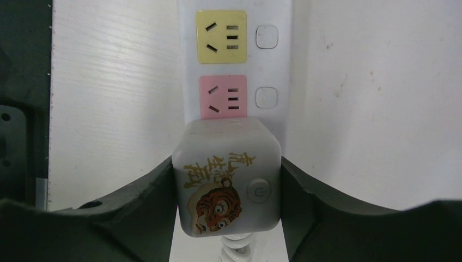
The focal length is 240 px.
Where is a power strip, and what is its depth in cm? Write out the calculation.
Location: (236, 31)
Opposite edges: (183, 75), (289, 75)
Span in pixels = 289 - 183 = 106 px
True span ≈ 7.5 cm
Distance = focal length × true span / span in pixels = 240 × 7.5 / 106 = 17.0 cm
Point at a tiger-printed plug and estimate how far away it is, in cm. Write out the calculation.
Location: (226, 153)
Opposite edges: (176, 180), (279, 172)
Span in pixels = √((279 - 176)² + (180 - 172)²) = 103 px
True span ≈ 5.3 cm
Distance = focal length × true span / span in pixels = 240 × 5.3 / 103 = 12.3 cm
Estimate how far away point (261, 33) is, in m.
0.16
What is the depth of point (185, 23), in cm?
15.4
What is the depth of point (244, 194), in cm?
11.9
